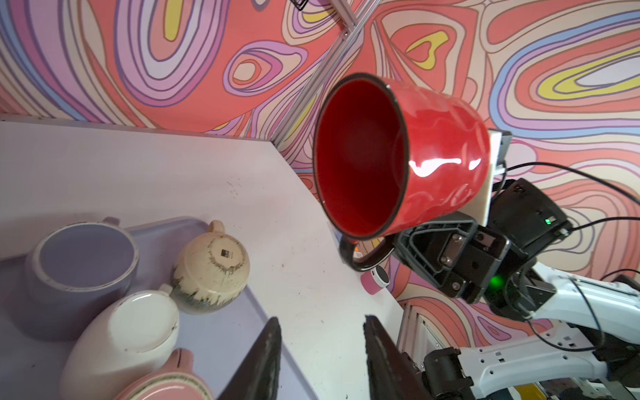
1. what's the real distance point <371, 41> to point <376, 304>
738 mm.
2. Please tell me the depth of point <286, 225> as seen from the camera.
606 mm.
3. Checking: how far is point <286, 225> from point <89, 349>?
430 mm.
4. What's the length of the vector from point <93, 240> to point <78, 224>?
21 mm.
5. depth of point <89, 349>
192 mm.
